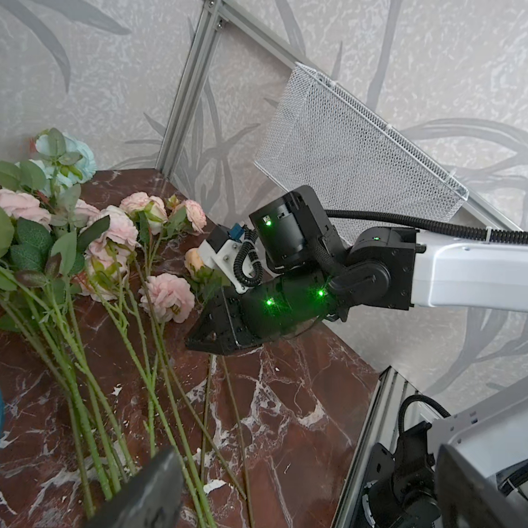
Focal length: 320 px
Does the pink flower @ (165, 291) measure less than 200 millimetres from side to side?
Yes.
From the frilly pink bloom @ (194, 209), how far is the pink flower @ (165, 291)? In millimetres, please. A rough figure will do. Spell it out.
Two hundred twenty millimetres.
